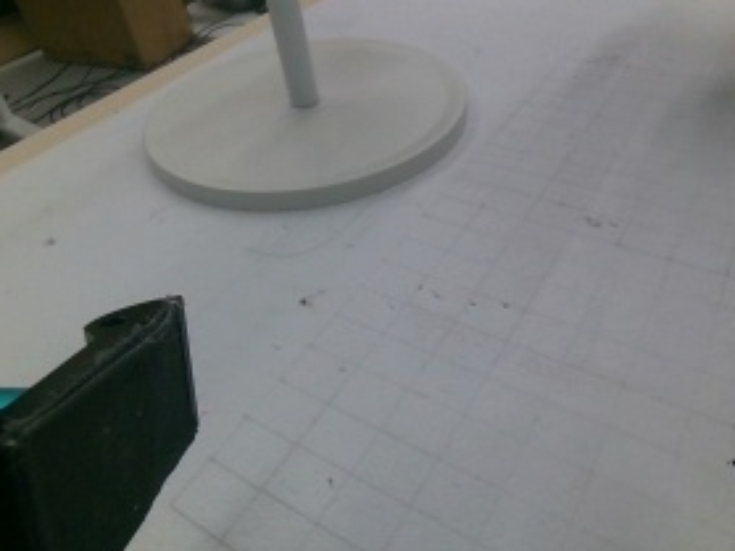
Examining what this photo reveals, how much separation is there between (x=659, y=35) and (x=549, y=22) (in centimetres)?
9.4

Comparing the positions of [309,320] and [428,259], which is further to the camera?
[428,259]

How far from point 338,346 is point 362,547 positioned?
8.4cm

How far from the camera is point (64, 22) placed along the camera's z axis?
2026 mm

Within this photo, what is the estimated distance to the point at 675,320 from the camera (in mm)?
230

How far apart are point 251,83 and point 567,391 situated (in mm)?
316

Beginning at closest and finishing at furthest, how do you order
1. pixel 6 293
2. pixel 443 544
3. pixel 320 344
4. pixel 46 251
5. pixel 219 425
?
pixel 443 544 < pixel 219 425 < pixel 320 344 < pixel 6 293 < pixel 46 251

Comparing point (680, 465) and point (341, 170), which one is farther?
point (341, 170)

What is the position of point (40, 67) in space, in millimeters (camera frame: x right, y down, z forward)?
(-1168, -746, 2150)

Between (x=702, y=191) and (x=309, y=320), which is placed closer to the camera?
(x=309, y=320)

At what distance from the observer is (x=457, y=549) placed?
6.77 inches

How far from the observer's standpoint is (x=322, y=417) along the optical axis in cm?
21.4

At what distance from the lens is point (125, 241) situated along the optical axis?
31.1cm

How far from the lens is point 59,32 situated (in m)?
2.07

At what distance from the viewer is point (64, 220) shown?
13.09 inches

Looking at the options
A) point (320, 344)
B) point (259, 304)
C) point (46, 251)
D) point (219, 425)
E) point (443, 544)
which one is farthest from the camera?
point (46, 251)

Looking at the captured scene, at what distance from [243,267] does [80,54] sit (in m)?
2.18

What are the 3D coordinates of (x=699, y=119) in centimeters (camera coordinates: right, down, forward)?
(20.9, -9.8, 34.7)

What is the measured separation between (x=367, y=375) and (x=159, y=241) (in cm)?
14.7

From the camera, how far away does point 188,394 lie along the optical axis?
9.7 cm

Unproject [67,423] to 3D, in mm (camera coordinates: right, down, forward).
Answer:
(-34, 17, 66)

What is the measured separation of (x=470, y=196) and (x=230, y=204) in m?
0.13

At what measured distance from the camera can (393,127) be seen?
35.0 cm
